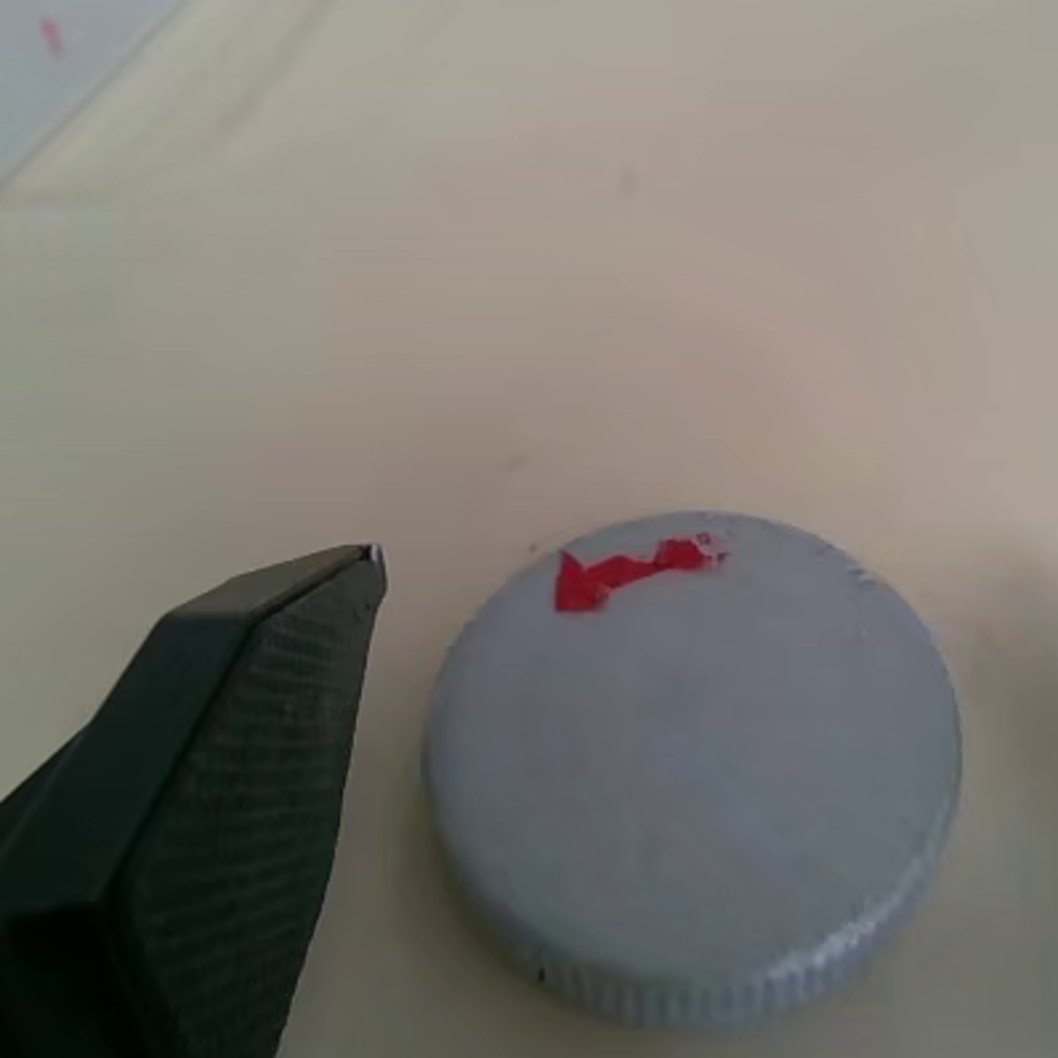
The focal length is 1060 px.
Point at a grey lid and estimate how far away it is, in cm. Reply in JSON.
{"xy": [697, 758], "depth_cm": 8.9}
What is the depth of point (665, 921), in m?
0.080
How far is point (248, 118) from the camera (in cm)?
21.8
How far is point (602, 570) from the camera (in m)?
0.103
